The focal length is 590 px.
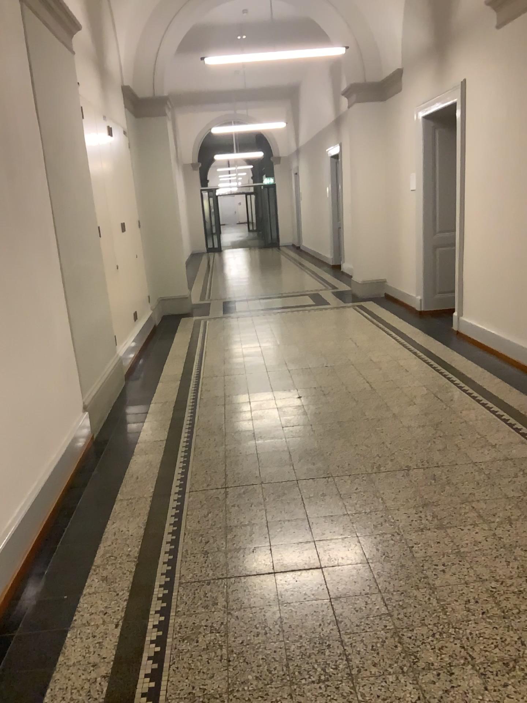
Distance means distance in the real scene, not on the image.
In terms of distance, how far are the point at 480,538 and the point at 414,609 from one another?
0.57 m

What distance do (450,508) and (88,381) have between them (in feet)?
8.69

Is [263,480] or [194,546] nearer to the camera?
[194,546]

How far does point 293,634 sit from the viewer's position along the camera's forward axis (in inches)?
81.9

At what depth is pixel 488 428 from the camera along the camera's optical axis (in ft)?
12.1

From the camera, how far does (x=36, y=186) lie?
10.5 ft

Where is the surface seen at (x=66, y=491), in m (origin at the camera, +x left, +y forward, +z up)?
(1.08, 3.22, -0.81)

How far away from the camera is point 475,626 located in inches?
81.0

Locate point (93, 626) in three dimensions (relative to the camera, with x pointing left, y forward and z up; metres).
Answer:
(0.64, 2.20, -1.06)

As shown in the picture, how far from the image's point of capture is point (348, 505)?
292 centimetres

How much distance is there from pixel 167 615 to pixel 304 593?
53 cm

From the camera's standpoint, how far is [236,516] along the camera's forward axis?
2900mm

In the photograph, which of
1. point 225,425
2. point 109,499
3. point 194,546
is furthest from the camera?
point 225,425

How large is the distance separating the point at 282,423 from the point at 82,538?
1633 millimetres

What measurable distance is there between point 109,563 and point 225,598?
61 cm

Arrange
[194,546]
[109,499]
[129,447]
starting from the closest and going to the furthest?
[194,546]
[109,499]
[129,447]

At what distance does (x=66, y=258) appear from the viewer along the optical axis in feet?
12.7

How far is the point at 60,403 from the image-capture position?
3426 mm

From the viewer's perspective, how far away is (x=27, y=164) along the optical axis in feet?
10.2

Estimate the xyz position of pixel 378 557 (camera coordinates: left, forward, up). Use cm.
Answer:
(-49, 248, -91)

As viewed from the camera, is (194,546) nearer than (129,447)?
Yes

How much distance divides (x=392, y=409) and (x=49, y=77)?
10.6 feet
